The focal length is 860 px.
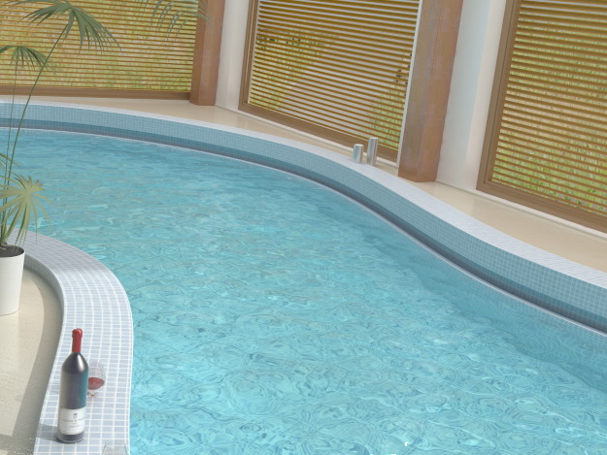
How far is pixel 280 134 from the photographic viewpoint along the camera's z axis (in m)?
11.4

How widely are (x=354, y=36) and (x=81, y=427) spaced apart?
341 inches

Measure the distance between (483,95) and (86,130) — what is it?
207 inches

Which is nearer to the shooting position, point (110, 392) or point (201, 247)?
point (110, 392)

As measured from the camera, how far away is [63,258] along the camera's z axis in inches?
208

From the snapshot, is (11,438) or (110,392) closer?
(11,438)

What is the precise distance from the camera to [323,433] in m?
4.29

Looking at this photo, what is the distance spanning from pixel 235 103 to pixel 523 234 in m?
6.56

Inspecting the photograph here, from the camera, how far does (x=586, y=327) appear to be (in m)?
6.22

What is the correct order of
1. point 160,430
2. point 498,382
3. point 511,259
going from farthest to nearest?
point 511,259
point 498,382
point 160,430

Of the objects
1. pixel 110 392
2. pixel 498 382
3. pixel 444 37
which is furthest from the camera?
pixel 444 37

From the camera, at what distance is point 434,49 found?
8.91 m

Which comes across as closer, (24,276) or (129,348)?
(129,348)

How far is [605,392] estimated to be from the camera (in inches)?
204

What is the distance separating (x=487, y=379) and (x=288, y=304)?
148 cm

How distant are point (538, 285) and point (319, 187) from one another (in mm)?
3662

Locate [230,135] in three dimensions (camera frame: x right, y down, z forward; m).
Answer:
(-0.91, -1.15, 10.63)

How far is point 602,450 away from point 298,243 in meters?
3.48

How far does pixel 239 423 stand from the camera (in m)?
4.28

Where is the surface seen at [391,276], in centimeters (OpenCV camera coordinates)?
(69, 39, 683)

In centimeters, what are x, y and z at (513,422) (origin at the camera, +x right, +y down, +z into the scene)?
(111, 103, 466)

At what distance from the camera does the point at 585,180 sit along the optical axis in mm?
15779

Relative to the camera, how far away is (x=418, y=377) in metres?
5.06
